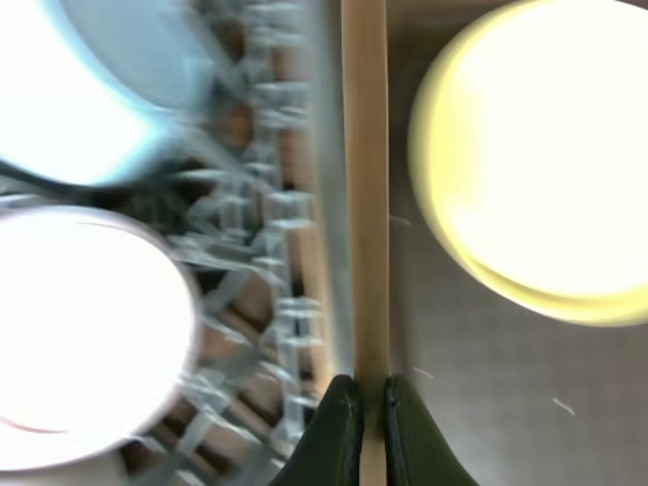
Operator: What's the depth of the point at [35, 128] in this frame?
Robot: 18.0cm
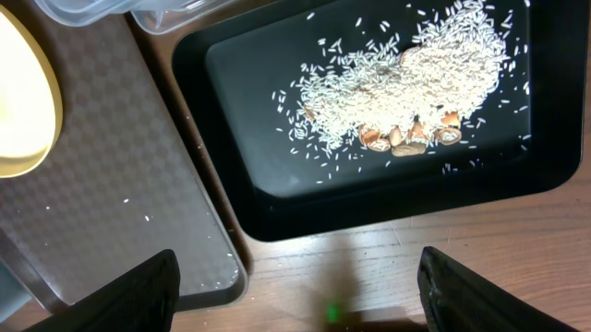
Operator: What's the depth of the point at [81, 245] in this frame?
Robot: 36.2cm
